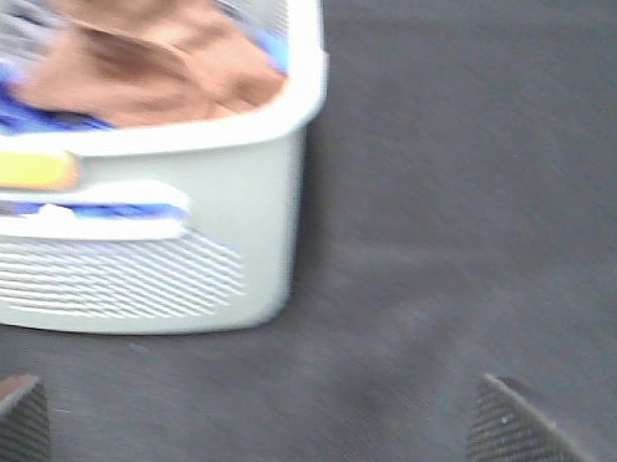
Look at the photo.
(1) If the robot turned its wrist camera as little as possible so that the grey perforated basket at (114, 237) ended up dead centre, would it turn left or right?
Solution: left
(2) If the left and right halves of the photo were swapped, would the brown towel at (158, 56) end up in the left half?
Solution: no
